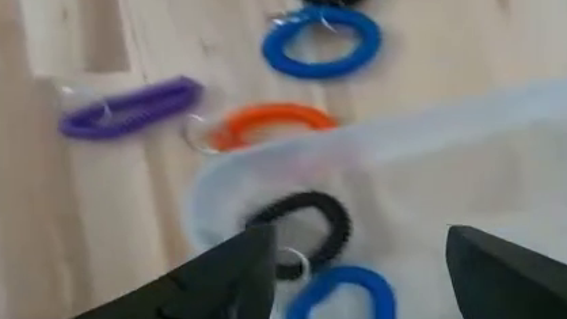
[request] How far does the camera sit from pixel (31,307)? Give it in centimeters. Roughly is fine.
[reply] Depth: 23 cm.
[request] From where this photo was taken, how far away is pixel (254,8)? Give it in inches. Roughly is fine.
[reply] Somewhere near 11 in.
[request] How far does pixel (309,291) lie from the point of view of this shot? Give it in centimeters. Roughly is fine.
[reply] Approximately 24 cm.
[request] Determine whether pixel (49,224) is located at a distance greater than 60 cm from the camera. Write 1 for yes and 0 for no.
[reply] 0
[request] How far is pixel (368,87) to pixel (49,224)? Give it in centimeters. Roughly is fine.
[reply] I'd say 20 cm.
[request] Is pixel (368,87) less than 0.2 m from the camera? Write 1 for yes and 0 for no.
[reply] 0
